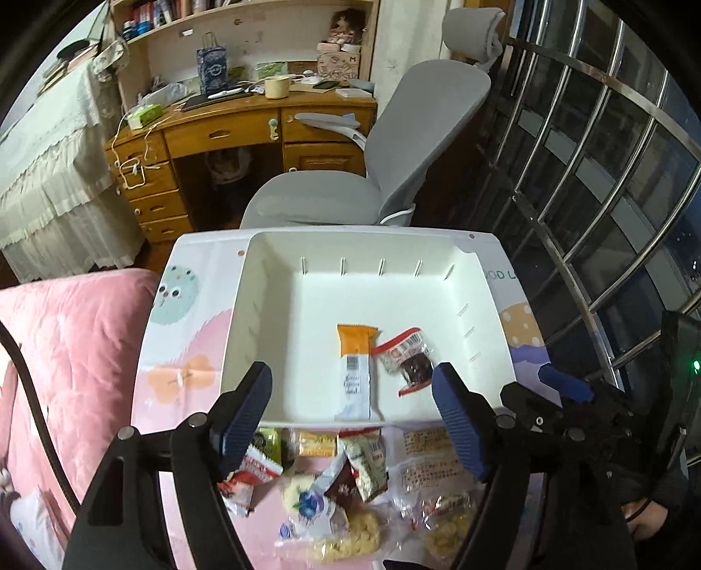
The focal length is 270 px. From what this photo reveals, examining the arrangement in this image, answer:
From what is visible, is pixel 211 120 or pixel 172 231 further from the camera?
pixel 172 231

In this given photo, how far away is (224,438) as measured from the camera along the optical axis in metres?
0.073

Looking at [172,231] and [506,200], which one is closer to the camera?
[506,200]

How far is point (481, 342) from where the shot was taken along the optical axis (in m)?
0.329

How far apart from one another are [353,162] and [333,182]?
0.202 m

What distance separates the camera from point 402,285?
1.383 ft

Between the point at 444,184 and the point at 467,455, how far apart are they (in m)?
0.893

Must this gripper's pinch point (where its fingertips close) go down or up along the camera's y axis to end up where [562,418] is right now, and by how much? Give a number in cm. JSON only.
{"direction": "down", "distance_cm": 3.7}

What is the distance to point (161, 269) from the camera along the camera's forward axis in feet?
3.861

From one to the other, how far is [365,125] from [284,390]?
3.127 ft

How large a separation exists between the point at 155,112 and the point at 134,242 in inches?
28.35

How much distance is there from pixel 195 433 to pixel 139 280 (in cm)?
70.2

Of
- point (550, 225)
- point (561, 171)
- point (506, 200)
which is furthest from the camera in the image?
point (506, 200)

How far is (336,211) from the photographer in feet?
1.611

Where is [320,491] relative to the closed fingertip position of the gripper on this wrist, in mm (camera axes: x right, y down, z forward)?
(-27, 154, 83)

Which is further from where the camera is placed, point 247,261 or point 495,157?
point 495,157

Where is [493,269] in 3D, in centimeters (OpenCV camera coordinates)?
(27.8, -5.4, 46.4)

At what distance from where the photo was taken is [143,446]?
0.205ft

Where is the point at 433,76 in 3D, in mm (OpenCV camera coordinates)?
(215, -557, 485)

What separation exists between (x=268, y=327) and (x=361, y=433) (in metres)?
0.190

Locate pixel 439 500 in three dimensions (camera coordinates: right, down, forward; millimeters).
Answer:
(101, 226, 225)

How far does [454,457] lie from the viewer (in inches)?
9.16

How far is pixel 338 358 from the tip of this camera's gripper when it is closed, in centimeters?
22.4

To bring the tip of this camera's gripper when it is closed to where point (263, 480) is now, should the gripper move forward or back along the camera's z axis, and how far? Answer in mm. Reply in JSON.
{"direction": "forward", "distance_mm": 88}

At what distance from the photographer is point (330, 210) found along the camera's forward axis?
0.489 meters

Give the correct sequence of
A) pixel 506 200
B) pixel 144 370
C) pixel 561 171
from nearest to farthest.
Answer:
pixel 144 370, pixel 561 171, pixel 506 200

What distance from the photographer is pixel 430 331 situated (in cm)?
38.2
